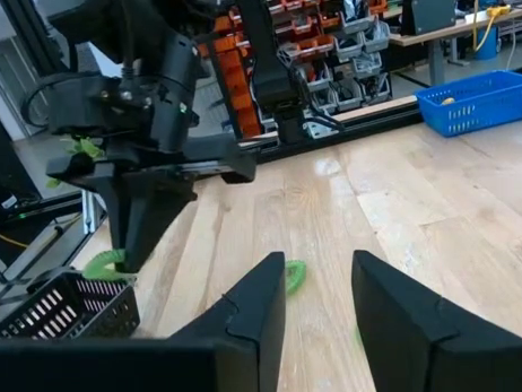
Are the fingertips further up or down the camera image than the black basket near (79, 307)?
Up.
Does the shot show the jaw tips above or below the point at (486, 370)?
Above.
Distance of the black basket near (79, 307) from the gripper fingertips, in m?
0.379m.
